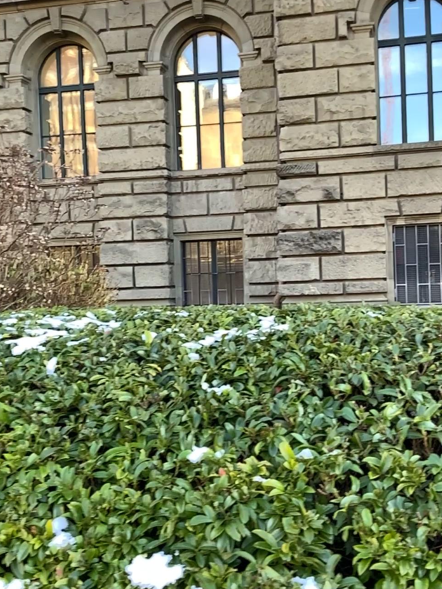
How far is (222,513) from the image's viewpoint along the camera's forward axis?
79.4 inches

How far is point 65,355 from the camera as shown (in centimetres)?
283

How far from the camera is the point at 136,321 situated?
129 inches

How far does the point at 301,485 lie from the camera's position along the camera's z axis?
206cm

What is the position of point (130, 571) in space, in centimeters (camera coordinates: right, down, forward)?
(-24, 72, 190)

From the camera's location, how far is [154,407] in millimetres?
2500

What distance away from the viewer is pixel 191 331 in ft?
10.0

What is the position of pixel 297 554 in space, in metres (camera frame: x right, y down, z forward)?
(0.20, 0.67, 1.89)

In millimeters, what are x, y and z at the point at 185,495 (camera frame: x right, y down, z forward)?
(-102, 575, 2084)

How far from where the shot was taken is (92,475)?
220cm

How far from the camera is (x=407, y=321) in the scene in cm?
305

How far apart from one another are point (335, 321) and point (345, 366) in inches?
24.3

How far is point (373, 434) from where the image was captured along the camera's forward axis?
87.3 inches
